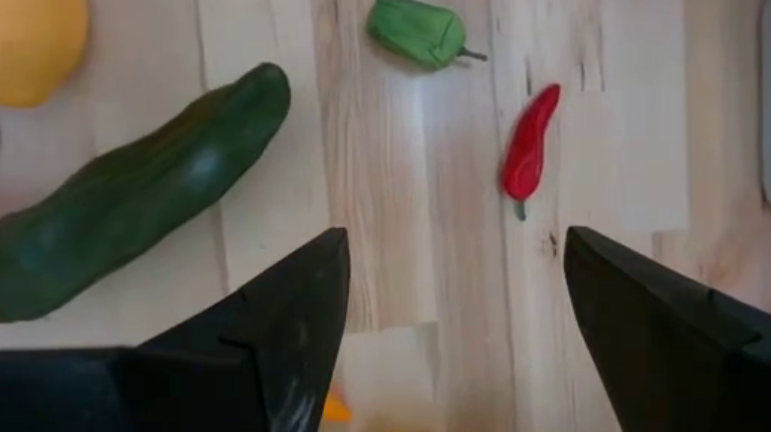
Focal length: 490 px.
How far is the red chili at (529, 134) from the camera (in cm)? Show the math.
Physical size ~ 5.2 cm
Edge pixels: (514, 202), (539, 91)
Size in the image = sqrt((539 - 514)**2 + (202 - 91)**2) = 114 px
Distance from the camera = focal length * physical size / size in the image = 490 * 5.2 / 114 = 22.4 cm
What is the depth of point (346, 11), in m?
0.202
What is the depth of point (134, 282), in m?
0.194
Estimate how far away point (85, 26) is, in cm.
16.8
